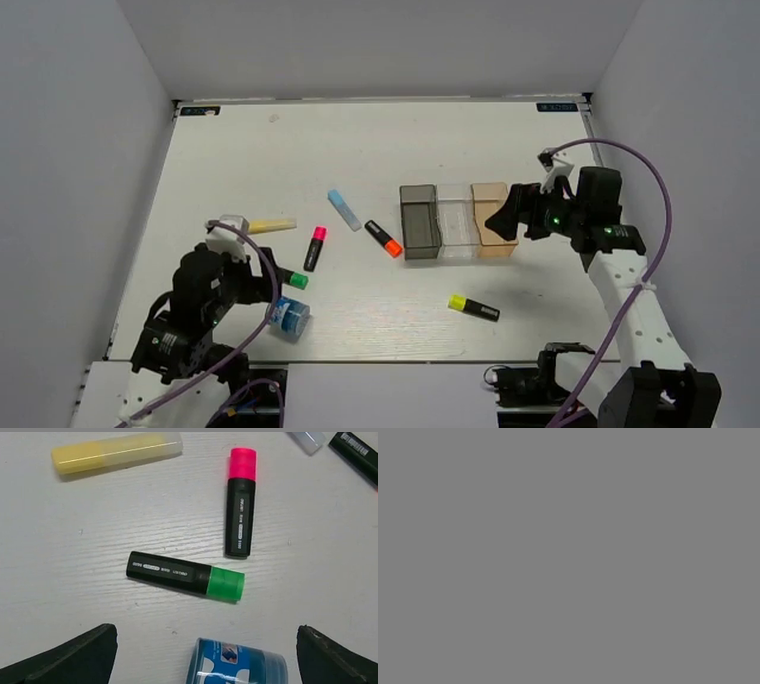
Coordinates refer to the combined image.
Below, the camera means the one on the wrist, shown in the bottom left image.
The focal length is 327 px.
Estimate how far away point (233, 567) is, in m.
0.31
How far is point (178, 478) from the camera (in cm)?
31.4
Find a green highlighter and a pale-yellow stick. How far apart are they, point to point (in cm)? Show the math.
Green highlighter: pixel (187, 574), depth ≈ 28.7 cm
Pale-yellow stick: pixel (116, 451), depth ≈ 29.2 cm
Gap across the image ≈ 13.0 cm
Depth gap = 29.2 − 28.7 = 0.5 cm
Total distance = √(gap across the image² + depth gap²) = √(13.0² + 0.5²) = 13.0 cm
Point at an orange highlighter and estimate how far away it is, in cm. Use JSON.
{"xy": [372, 467], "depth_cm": 33.7}
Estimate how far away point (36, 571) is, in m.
0.28
